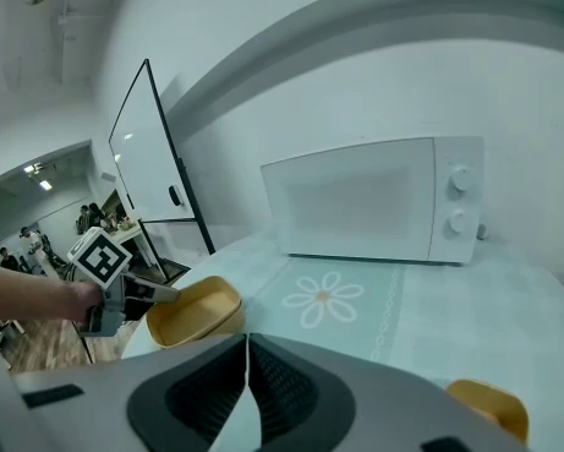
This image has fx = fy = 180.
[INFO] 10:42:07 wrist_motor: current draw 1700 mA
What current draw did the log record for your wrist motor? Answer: The log recorded a current draw of 1700 mA.
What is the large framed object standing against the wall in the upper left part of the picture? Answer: It looks like a whiteboard with a black frame.
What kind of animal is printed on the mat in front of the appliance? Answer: It's a flower, not an animal.
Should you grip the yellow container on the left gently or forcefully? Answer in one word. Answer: Gently
Estimate the camera's range to the held container seen at <191, 308>. Round it. Answer: Around 32 centimetres.
Measure pixel <168, 233> to pixel <169, 164>, straight line. Round it. Answer: Around 140 centimetres.
Pixel <169, 164>: more than 30 centimetres from the lens or not? Answer: Yep.
